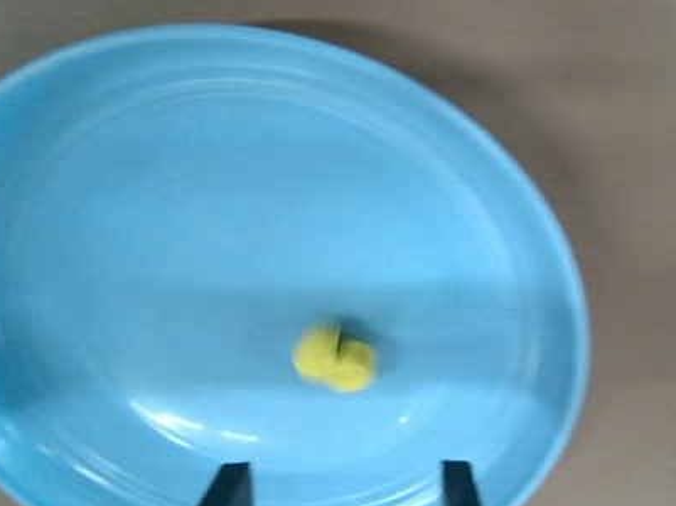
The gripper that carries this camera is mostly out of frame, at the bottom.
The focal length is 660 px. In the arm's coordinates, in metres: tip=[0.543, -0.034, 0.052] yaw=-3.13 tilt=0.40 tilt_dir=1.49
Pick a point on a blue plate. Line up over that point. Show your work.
Blue plate: at (96, 275)
Going straight down, the gripper lands at: (359, 381)
Error right in the image ≈ -0.080 m
Error up in the image ≈ 0.034 m
Image right, in the arm's axes = (cos(yaw), sin(yaw)) = (cos(-3.13), sin(-3.13)) = (-1.000, -0.012)
Image up, in the arm's axes = (-sin(yaw), cos(yaw)) = (0.012, -1.000)
Move = error right · image right + error up · image up = -0.080 · (-1.000, -0.012) + 0.034 · (0.012, -1.000) = (0.080, -0.033) m
New position = tip + move = (0.543, -0.034) + (0.080, -0.033) = (0.623, -0.067) m
Length of the move = √(0.080² + (-0.033)²) = 0.087 m
Lined up already (within 0.02 m)? 0.087 ≥ 0.02, so no
